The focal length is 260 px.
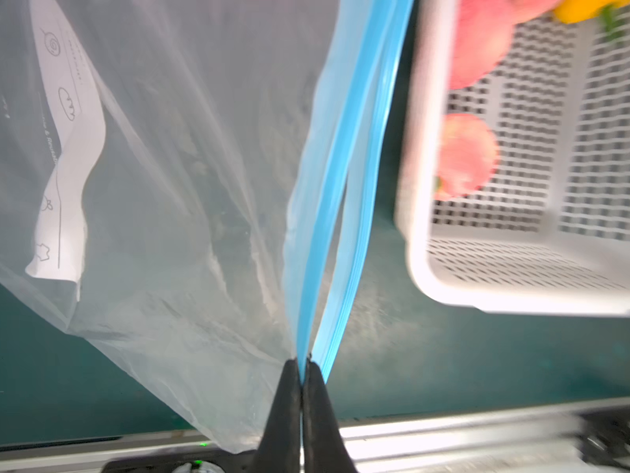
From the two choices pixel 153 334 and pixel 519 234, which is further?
pixel 519 234

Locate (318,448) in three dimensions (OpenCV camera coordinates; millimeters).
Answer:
(1, 45, 62)

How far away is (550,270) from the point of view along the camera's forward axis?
0.26 meters

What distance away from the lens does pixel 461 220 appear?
301 mm

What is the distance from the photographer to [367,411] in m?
0.33

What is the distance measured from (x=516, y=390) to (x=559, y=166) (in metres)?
0.27

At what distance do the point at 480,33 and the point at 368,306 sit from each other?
0.25 meters

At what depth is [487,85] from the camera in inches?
11.05

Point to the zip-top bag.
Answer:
(176, 184)

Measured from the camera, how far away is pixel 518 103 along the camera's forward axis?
0.957 feet

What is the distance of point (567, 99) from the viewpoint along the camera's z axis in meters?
0.30

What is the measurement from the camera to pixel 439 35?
0.16m

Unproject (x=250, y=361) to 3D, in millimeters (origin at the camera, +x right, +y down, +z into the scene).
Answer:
(-69, 125, 284)

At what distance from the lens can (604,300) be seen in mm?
223

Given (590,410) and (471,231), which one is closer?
(471,231)

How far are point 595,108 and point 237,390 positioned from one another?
475mm

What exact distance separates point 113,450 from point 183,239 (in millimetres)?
229

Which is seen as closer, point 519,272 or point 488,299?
point 488,299
